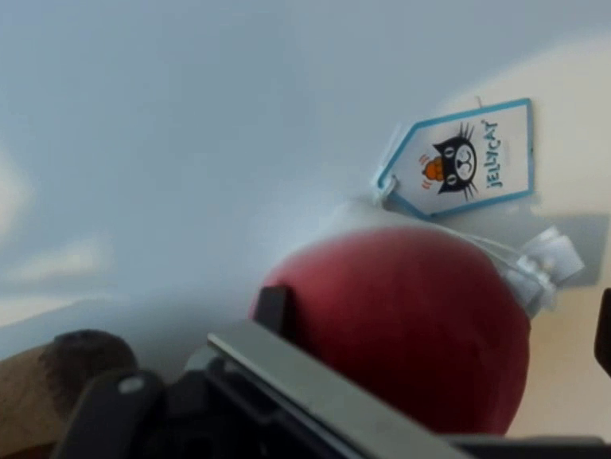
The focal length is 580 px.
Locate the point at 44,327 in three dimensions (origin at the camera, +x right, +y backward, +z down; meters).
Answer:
(-0.080, -0.185, 0.030)

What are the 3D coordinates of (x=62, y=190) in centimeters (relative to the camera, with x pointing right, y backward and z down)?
(-6.9, -16.9, -1.1)

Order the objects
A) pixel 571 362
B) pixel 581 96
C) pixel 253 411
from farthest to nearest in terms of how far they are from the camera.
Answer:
pixel 571 362
pixel 581 96
pixel 253 411

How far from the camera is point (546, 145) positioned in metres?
0.176

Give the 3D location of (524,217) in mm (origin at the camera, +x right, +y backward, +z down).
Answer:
(71, -185, -4)

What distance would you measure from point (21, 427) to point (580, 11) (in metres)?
0.194

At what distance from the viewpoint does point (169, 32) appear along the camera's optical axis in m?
0.156

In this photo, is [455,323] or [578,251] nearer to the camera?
[455,323]

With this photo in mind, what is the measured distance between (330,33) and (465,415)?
0.345 feet

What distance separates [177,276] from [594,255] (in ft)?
0.450

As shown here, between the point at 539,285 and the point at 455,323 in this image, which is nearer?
the point at 455,323

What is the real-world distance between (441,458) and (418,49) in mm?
119

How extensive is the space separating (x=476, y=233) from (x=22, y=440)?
0.483ft

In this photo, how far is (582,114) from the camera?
0.173m

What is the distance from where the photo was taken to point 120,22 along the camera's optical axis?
154mm

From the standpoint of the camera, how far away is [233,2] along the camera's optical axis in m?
0.155

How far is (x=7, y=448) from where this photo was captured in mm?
168

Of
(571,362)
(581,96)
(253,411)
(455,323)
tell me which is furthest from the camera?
(571,362)

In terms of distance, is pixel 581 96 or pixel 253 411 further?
pixel 581 96

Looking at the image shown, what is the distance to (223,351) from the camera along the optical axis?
115 millimetres

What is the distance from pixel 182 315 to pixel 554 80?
13.5cm

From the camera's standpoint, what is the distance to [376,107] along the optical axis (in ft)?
0.556

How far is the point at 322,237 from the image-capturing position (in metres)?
0.180
